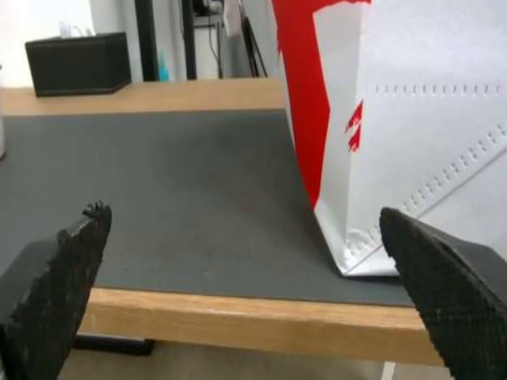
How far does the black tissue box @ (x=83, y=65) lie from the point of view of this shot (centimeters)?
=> Around 74.8cm.
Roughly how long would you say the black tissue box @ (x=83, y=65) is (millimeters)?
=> I make the black tissue box @ (x=83, y=65) about 229mm.
